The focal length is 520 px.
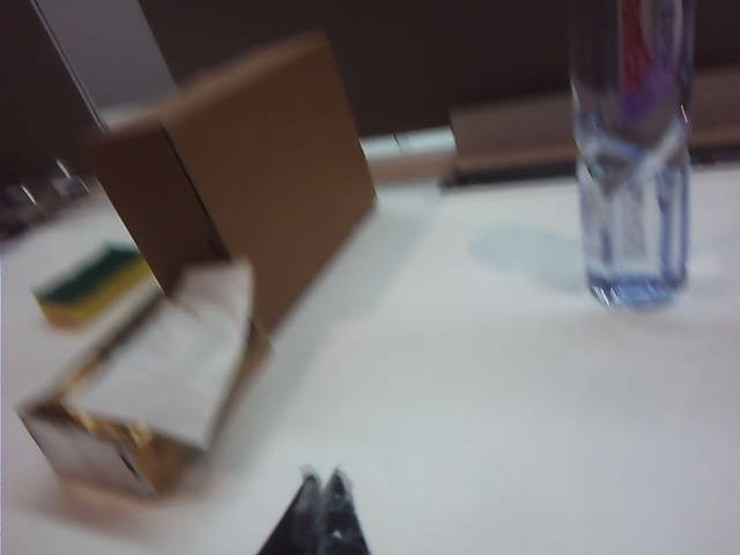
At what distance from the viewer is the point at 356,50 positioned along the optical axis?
0.652m

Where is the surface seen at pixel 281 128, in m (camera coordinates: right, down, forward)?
(-0.080, -0.124, 0.444)

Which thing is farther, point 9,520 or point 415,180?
point 415,180

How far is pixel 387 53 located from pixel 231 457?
503 millimetres

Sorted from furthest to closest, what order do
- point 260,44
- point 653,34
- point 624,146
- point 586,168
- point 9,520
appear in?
point 260,44 → point 9,520 → point 586,168 → point 624,146 → point 653,34

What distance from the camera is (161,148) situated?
35.0cm

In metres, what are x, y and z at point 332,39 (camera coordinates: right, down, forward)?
(-0.055, -0.293, 0.655)

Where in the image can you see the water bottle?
[635, 152]

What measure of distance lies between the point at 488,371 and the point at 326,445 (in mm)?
111

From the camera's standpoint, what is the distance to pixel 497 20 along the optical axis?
57.5 centimetres

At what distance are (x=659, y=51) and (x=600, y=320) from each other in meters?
0.163

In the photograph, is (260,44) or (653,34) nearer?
(653,34)

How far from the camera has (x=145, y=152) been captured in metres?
0.358

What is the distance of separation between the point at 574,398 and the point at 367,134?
0.509 m

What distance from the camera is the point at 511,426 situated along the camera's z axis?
29.5 cm

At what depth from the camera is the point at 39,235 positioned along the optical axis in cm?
87.1

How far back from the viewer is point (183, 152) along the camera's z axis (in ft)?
1.161

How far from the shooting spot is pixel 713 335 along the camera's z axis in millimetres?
310
